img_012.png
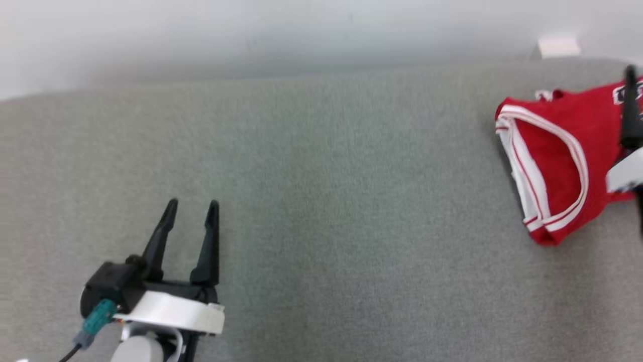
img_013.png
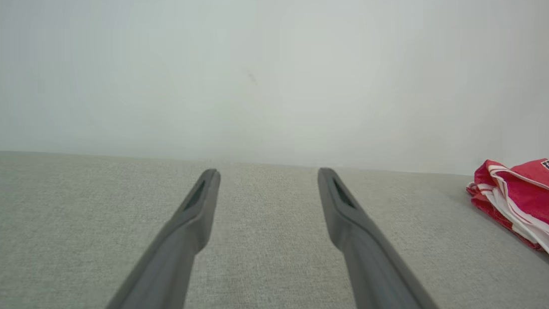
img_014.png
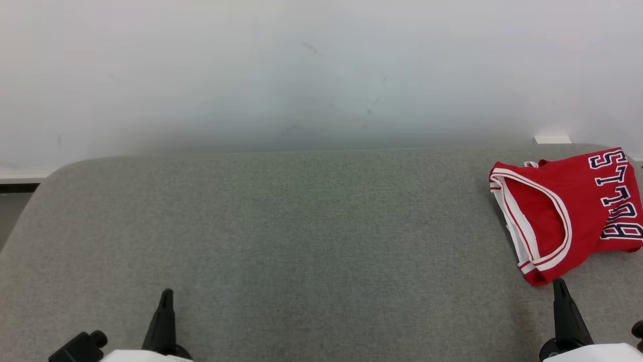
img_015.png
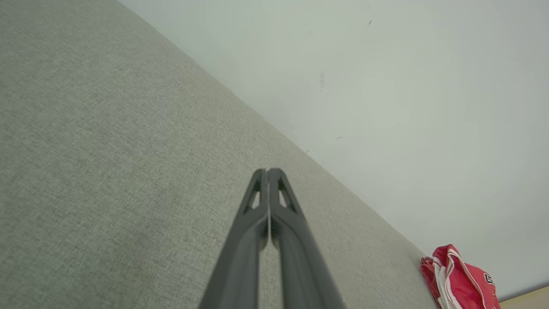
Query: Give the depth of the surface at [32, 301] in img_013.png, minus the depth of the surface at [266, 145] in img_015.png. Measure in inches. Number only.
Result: -7.9
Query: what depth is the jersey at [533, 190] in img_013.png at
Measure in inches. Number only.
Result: 13.3
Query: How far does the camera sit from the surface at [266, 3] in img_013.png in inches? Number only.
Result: 19.4
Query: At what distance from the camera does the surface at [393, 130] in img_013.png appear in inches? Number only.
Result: 28.5
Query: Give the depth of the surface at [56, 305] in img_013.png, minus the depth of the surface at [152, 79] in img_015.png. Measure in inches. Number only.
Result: -4.5
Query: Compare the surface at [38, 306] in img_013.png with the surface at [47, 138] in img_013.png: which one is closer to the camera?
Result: surface at [38, 306] in img_013.png
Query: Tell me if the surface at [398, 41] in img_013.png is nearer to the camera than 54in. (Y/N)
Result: Y
